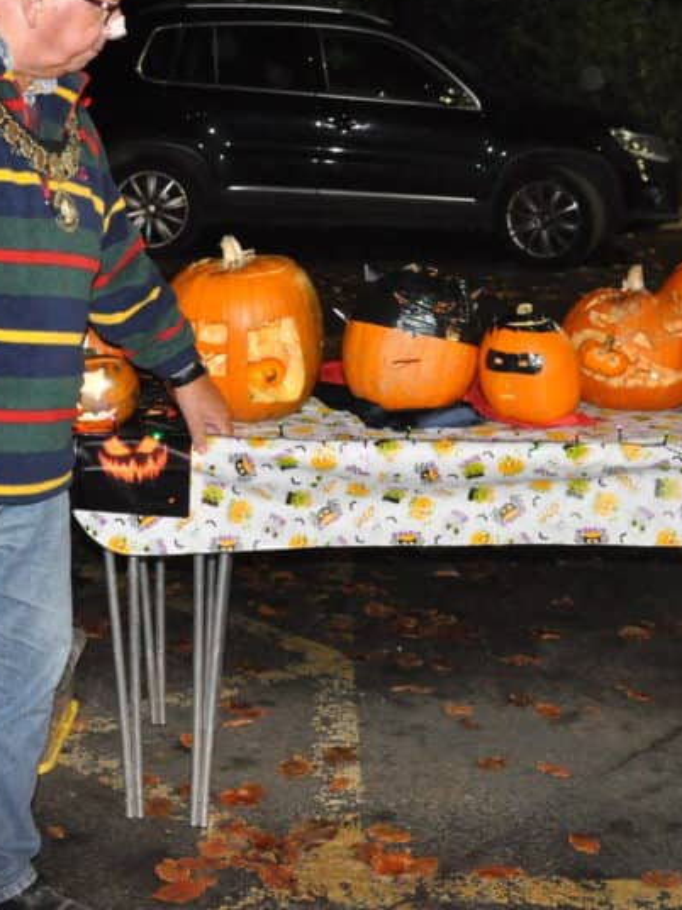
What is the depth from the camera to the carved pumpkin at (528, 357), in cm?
410.9
